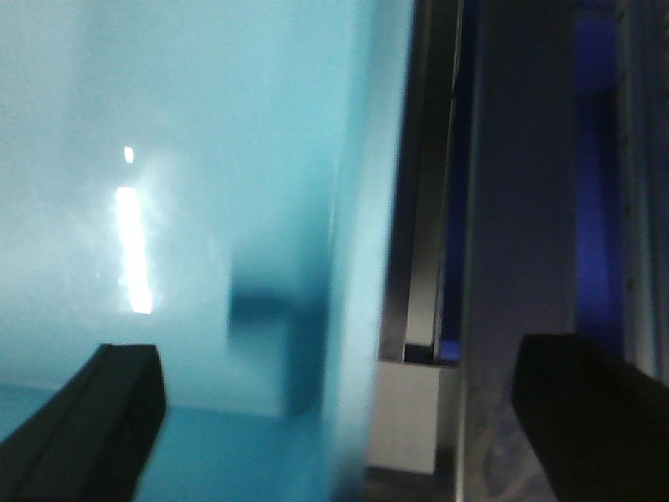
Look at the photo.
how far away is the surface at <77, 82> from the camera in this shot
Answer in meters.

Around 0.209 m.

In this picture, how far from the camera is the surface at <308, 480>? Answer in meters.

Around 0.158 m.

Using depth, how far is the surface at <503, 425> from the surface at <308, 480>? Answer in meters.

Around 0.086 m.

Find the distance between the surface at <174, 116> and the surface at <184, 380>. Answer in meters.

Around 0.110 m.

